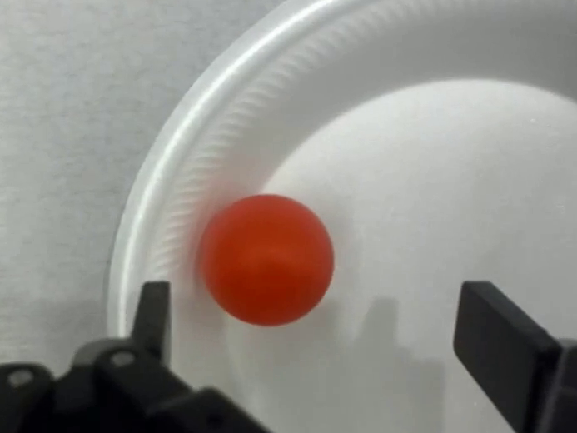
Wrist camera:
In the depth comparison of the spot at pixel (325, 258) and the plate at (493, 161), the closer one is the spot at pixel (325, 258).
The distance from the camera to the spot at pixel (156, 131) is 196 mm.
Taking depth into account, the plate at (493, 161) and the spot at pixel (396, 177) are 30 mm apart.
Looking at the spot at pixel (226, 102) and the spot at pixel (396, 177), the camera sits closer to the spot at pixel (226, 102).
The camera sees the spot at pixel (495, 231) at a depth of 212 mm.
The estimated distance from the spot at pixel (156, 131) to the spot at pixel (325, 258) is 69 mm.
